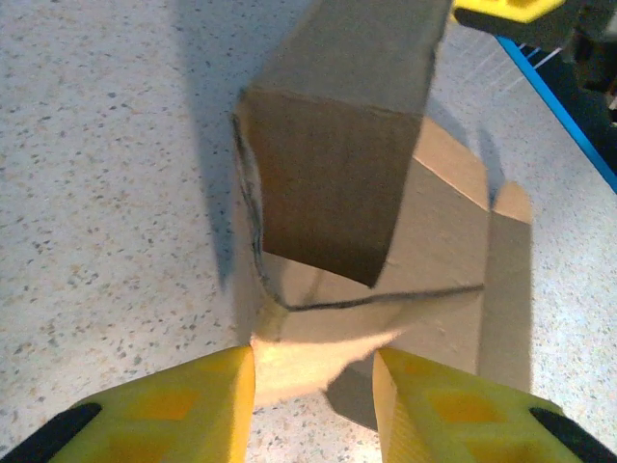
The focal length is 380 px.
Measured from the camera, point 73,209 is 18.6 cm away.
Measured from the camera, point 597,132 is 53.3 cm away.
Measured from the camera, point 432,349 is 24.9 cm away.
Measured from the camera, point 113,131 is 21.0 cm away.
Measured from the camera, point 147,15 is 25.1 cm away.
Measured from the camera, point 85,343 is 16.8 cm away.
